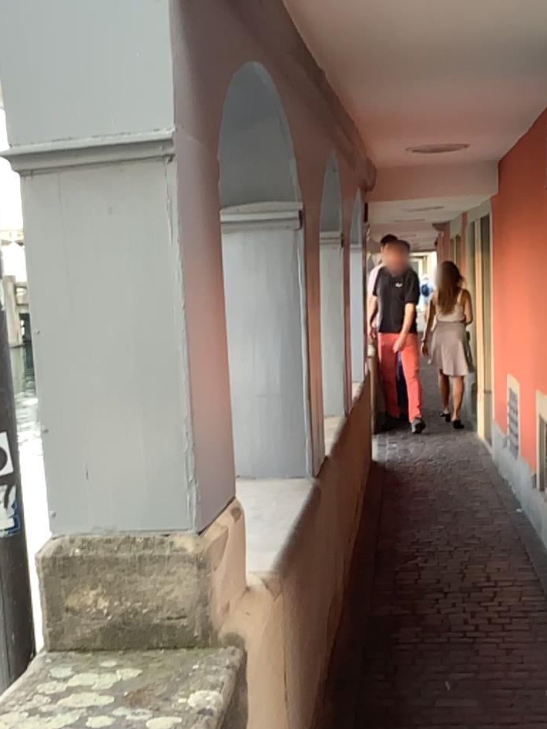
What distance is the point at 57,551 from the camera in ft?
7.92

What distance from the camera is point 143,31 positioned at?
2.35m

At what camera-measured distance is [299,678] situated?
12.6ft

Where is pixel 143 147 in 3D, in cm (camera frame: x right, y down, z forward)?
(-24, -40, 236)

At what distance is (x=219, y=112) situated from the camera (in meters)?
3.44

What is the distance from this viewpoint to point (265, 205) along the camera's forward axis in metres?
4.18

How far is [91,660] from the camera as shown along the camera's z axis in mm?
2325

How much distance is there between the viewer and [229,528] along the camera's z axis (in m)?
2.69

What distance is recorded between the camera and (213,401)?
95.5 inches

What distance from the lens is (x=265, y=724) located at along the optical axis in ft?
8.83
